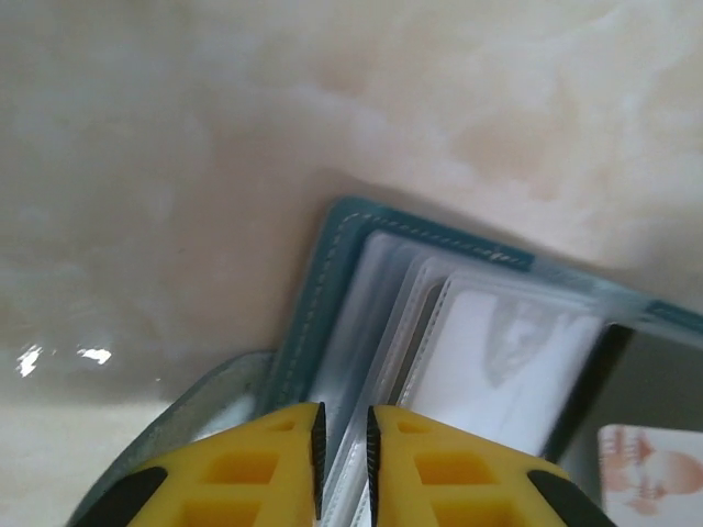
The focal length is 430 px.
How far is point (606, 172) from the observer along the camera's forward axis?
0.369 feet

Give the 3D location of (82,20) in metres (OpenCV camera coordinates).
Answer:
(-0.043, -0.041, 0.070)

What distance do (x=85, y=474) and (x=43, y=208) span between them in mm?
62

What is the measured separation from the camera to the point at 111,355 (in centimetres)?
9.0

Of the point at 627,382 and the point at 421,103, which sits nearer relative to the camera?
the point at 421,103

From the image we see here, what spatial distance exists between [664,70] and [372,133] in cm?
7.8

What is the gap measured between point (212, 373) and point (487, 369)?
70 mm

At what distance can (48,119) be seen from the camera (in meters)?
0.073

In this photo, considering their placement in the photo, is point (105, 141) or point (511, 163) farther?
point (511, 163)

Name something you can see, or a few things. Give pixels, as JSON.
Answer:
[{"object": "pale peach-print card", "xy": [648, 472]}]

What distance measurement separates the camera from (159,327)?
9.1cm

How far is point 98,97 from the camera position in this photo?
0.074 meters

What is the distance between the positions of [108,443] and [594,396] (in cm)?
12.6

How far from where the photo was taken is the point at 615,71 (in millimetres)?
103

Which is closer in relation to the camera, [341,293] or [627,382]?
[341,293]

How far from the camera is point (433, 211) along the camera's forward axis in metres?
0.101

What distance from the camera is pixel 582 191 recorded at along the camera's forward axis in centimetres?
11.2

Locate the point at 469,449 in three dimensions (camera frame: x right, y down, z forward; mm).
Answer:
(20, 30, 70)
